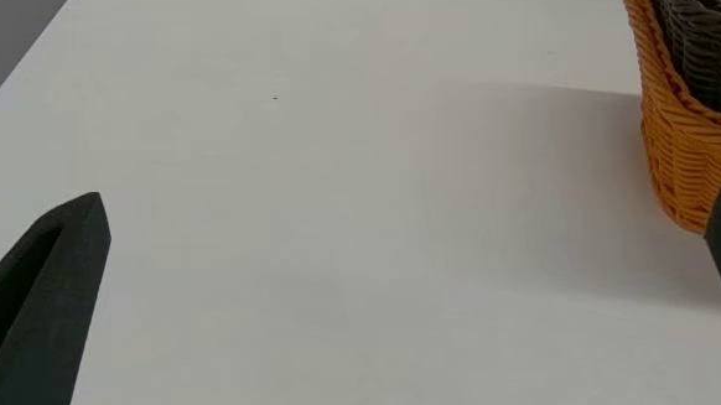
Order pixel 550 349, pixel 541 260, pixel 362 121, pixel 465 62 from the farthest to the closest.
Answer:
pixel 465 62 → pixel 362 121 → pixel 541 260 → pixel 550 349

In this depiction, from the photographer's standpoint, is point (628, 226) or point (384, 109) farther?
point (384, 109)

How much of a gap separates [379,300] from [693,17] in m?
0.205

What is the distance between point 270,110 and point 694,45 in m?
0.254

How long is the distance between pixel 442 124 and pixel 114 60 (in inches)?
8.96

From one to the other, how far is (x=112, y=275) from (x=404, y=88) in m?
0.249

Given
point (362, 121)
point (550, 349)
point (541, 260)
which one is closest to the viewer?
point (550, 349)

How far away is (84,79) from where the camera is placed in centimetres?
52.8

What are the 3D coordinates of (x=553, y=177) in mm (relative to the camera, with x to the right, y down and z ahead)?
(117, -15, 487)

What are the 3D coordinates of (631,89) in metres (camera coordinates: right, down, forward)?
(0.195, -0.081, 0.580)

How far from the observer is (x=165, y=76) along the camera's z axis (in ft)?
1.778

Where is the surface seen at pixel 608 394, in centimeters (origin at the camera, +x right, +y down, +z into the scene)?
(11.3, 8.8, 35.9)

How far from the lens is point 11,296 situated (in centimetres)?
9.6

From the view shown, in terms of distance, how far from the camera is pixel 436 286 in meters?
0.405

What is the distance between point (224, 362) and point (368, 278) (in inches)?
3.49

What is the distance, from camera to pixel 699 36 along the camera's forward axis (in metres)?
0.394

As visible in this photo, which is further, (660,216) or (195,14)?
(195,14)

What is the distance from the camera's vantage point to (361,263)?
0.414 metres

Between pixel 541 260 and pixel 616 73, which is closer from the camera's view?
pixel 541 260

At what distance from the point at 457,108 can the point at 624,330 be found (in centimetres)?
20.4

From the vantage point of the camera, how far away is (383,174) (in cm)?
47.7

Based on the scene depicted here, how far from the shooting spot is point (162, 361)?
353mm

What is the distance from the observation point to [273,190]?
45.5 cm
